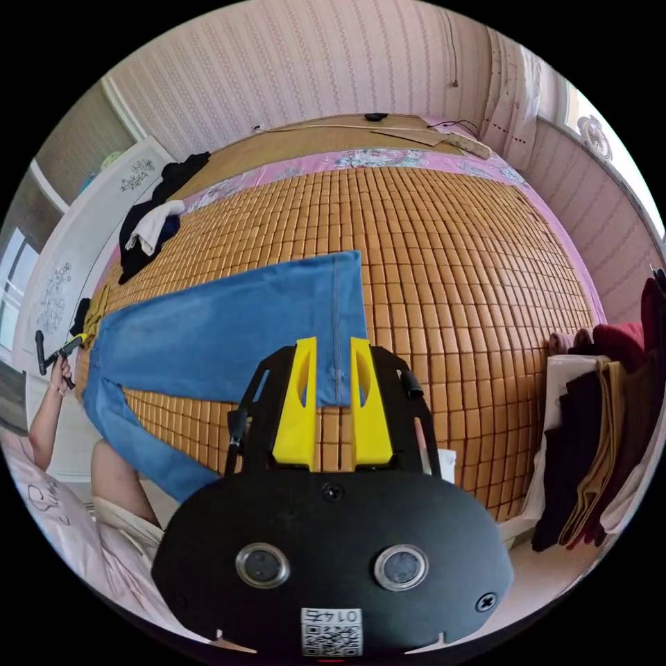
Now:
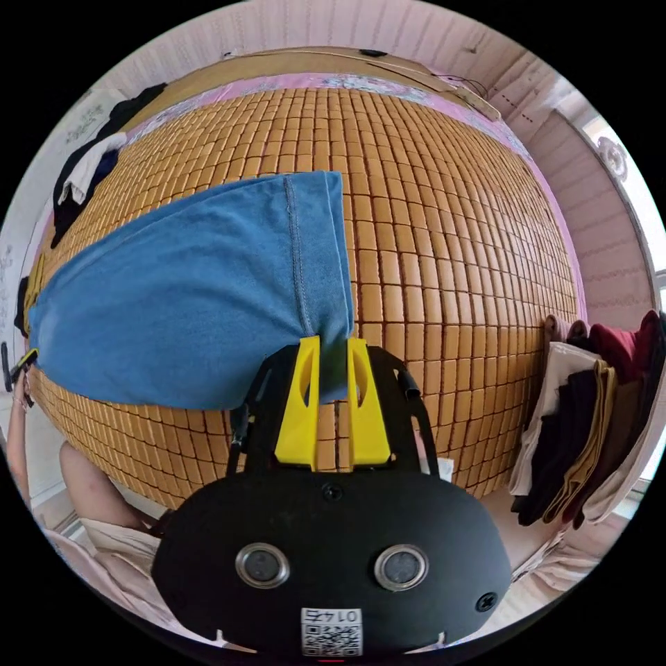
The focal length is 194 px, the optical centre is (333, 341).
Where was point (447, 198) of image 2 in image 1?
[433, 253]
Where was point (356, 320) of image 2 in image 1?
hidden
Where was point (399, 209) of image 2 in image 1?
[391, 272]
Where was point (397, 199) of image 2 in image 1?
[390, 264]
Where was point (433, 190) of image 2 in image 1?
[421, 249]
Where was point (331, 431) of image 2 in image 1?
[334, 436]
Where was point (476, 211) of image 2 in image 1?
[461, 257]
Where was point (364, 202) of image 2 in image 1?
[364, 269]
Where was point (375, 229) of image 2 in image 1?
[372, 288]
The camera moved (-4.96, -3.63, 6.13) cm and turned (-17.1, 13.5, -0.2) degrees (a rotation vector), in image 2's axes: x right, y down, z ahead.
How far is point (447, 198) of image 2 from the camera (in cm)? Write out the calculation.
In image 1: (433, 253)
Lens distortion: too large to triangulate
Depth ~ 19.2 cm
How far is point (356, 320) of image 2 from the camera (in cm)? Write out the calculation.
In image 1: hidden, so can't triangulate
Depth ~ 17.6 cm
